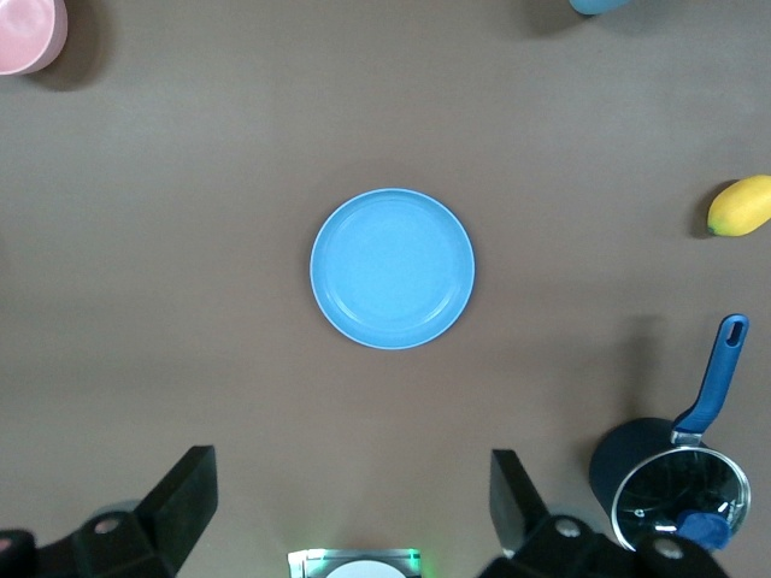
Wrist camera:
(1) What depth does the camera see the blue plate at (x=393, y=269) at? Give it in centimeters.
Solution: ~58.2 centimeters
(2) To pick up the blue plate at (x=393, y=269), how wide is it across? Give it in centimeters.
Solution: ~20.2 centimeters
